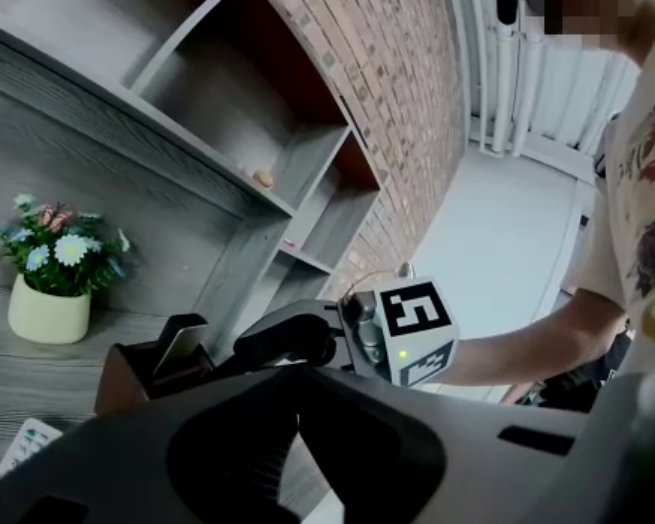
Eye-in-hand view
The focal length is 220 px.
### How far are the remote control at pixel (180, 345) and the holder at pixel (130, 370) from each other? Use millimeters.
approx. 52 millimeters

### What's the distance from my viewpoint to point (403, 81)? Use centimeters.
approx. 71.0 centimeters

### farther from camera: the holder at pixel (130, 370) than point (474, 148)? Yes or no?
no

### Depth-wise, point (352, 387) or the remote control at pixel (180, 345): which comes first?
point (352, 387)

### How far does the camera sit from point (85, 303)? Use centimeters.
approx. 21.5 centimeters

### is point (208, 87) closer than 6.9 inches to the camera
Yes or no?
no

